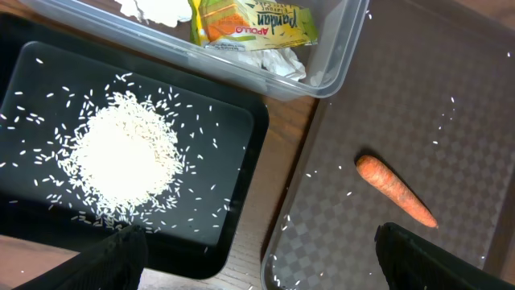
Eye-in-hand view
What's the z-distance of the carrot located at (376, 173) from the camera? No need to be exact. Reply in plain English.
About 0.29m.
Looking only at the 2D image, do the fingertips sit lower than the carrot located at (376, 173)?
Yes.
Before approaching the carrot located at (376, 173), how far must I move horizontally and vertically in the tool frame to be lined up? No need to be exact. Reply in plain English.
Go 0.13m right and 0.08m down.
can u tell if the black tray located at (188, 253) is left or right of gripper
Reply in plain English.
Left.
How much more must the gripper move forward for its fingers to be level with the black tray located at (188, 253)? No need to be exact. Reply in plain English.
That'd be 0.13m.
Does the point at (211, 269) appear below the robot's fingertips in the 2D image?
Yes.
